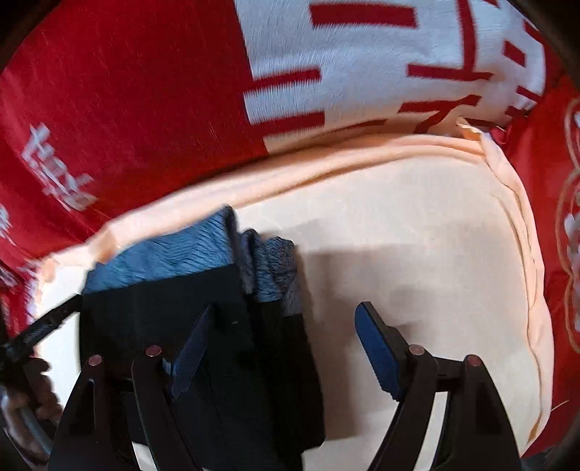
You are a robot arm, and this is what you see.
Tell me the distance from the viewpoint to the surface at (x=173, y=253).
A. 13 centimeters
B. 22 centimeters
A.
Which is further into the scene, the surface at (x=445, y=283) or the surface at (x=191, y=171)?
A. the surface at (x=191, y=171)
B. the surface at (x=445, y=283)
A.
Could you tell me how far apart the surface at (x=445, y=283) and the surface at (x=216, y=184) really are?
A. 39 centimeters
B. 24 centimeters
B.
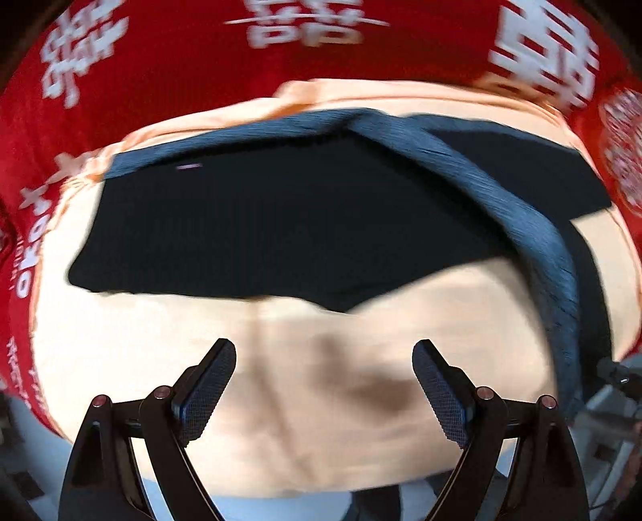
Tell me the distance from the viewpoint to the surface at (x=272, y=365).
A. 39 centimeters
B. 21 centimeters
B.
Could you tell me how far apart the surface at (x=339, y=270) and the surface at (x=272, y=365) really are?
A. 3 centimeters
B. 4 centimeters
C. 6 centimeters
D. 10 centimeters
D.
